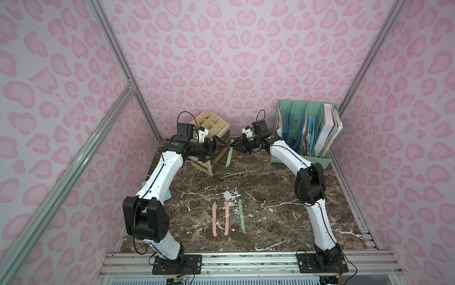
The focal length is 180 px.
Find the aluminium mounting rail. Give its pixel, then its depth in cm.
(116, 264), 75.9 cm
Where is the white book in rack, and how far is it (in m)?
(332, 125), 0.918 m
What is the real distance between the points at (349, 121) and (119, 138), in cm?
127.5
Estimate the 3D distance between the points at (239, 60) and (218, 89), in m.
0.195
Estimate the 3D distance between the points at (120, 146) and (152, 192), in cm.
56.4
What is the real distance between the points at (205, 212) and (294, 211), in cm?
45.2
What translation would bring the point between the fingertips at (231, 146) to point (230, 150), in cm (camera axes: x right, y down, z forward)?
-0.5, 2.2, -0.8
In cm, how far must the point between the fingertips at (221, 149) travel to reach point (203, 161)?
9.7
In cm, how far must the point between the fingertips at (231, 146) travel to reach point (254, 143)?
15.0
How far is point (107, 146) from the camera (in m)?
0.804
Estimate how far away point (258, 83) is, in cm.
98.7
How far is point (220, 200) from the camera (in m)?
0.939
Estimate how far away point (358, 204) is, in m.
0.969
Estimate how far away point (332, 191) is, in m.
0.969
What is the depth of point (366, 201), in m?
0.932
